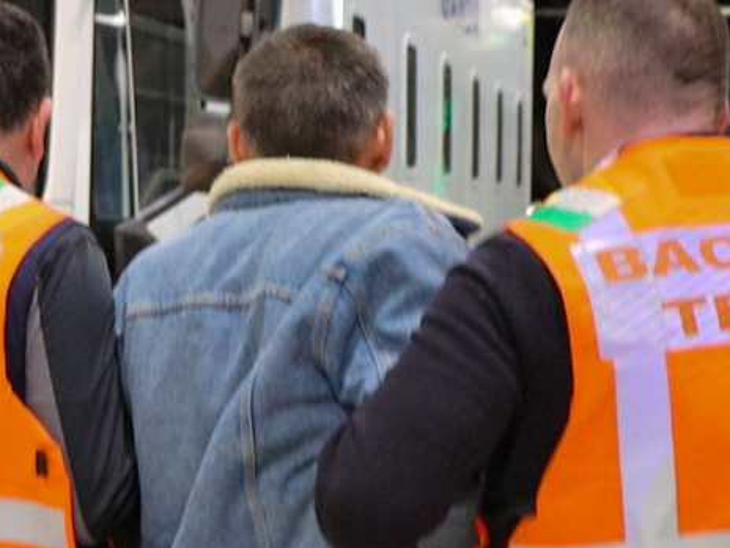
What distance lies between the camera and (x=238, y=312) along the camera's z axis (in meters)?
2.07

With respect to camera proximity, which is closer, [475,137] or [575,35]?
[575,35]

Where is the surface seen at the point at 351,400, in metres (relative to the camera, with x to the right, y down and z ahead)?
(-0.02, 0.17, 1.96)

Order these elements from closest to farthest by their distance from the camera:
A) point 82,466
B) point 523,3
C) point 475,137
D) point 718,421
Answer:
point 718,421 < point 82,466 < point 475,137 < point 523,3

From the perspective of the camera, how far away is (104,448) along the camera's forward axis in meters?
2.11

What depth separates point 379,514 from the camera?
172 centimetres

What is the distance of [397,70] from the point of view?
20.6 ft

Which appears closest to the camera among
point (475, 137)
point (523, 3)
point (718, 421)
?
point (718, 421)

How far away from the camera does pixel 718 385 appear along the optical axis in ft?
5.68

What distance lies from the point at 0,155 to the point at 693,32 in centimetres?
107

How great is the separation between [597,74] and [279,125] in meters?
0.50

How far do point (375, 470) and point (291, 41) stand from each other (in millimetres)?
753

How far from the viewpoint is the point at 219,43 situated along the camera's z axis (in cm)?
383

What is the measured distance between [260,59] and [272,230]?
0.28m

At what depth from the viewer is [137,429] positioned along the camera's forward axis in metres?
2.13

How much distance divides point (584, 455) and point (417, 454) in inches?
7.6

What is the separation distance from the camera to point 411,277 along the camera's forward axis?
2.00 m

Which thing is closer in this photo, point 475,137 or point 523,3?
point 475,137

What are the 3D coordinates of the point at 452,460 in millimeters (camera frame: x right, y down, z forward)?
(99, 212, 1706)

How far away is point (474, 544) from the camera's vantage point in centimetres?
199

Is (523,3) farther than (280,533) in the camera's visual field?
Yes

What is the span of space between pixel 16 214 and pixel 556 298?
875mm

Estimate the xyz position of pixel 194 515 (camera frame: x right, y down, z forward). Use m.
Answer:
(-0.23, 0.32, 2.01)
